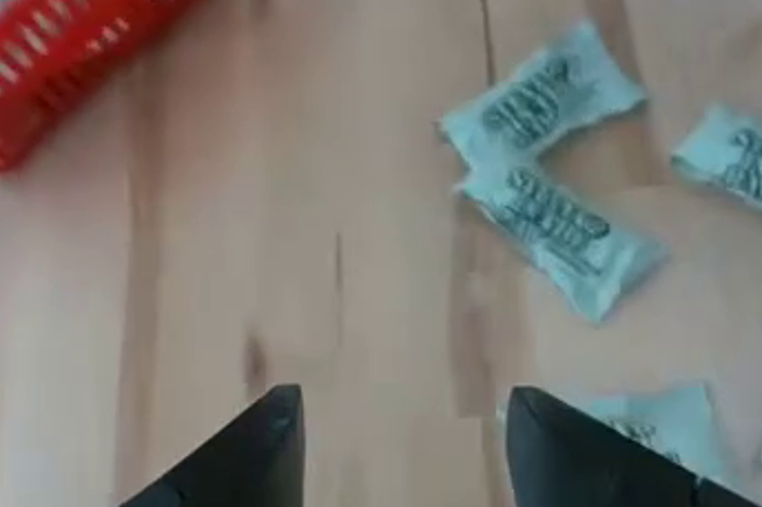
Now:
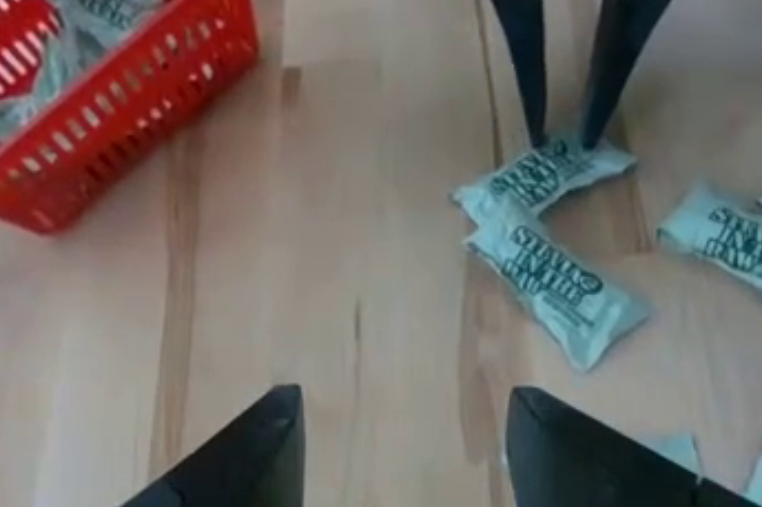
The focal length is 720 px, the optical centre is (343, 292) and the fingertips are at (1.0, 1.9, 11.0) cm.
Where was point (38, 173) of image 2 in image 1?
out of view
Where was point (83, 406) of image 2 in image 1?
[44, 361]
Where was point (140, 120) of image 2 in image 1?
[91, 43]
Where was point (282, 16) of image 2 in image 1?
out of view
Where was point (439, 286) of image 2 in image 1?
[427, 224]
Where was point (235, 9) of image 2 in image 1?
out of view
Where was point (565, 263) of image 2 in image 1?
[568, 207]
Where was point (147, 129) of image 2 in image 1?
[100, 53]
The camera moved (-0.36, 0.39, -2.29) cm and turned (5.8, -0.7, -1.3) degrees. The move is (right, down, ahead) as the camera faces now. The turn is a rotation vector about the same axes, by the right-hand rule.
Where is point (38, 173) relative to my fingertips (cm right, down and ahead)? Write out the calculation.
Match in image 1: out of view, so can't triangulate
Estimated depth ≈ 27.1 cm
Right of the camera = (x − centre x) × depth / focal length = (38 − 343) × 27.1 / 720 = -11.5 cm
Down from the camera = (y − centre y) × depth / focal length = (173 − 292) × 27.1 / 720 = -4.5 cm
From the fingertips = (right, down, depth) − fingertips = (-11.5, -4.5, 27.1) − (1.0, 1.9, 11.0) = (-12.5, -6.4, 16.1) cm
Would closing now pinch that exact spot? no
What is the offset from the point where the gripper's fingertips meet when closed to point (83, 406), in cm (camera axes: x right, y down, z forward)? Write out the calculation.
Match in image 1: (44, 361)
Lens distortion: small
Without the rotation = (44, 361) rotated by (-5.8, 0.7, 1.3) degrees = (48, 428)
Parallax in x = 48 − 83 = -35 px
Pixels from centre = 48 − 343 = -295 px
Depth = (focal length × move right − pixels from centre × move ahead) / parallax = (720 × (-0.36) − (-295) × (-2.29)) / (-35) = (-259.2 − 675.55) / (-35) = -934.75 / (-35) = 26.7 cm
Right of the camera = (x − centre x) × depth / focal length = (83 − 343) × 26.7 / 720 = -9.6 cm
Down from the camera = (y − centre y) × depth / focal length = (406 − 292) × 26.7 / 720 = 4.2 cm
From the fingertips = (right, down, depth) − fingertips = (-9.6, 4.2, 26.7) − (1.0, 1.9, 11.0) = (-10.6, 2.3, 15.7) cm
Would closing now pinch that exact spot? no
